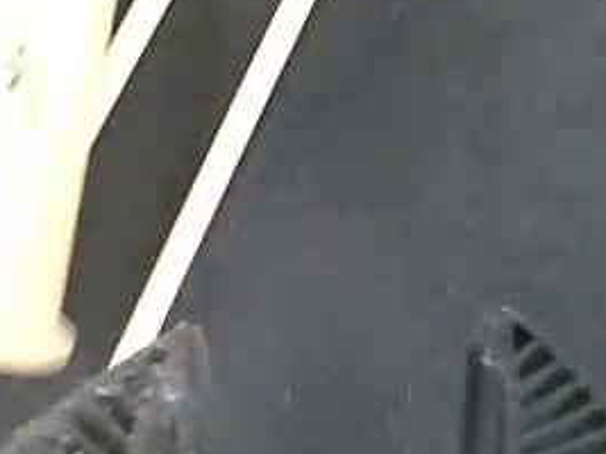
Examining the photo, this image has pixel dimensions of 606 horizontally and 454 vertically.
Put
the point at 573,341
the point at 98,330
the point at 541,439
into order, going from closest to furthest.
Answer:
1. the point at 541,439
2. the point at 98,330
3. the point at 573,341

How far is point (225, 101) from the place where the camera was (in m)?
0.20

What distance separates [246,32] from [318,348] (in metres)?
0.07

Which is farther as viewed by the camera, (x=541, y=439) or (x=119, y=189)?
(x=119, y=189)

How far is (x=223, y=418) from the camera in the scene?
0.659 ft

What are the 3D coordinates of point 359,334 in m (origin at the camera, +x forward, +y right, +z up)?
(0.211, 0.012, -0.022)

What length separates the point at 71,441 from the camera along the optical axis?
105mm

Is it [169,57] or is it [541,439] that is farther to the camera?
[169,57]

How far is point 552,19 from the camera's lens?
0.23m

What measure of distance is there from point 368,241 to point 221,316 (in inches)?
1.38

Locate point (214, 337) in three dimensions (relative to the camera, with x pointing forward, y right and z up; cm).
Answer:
(19.9, -1.7, -2.1)

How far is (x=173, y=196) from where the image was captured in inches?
7.73

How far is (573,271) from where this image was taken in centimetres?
23.1

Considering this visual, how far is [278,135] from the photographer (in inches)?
8.05

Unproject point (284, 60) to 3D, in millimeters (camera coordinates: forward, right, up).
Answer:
(205, -4, 33)

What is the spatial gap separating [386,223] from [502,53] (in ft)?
0.15

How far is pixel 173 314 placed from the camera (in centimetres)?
19.6

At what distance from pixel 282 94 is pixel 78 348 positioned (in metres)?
0.06

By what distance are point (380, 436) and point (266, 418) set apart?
2.6cm

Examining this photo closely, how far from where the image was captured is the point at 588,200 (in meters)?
0.23

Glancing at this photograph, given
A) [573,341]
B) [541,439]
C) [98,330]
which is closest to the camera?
[541,439]

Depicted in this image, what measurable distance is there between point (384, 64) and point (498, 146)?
0.03 m
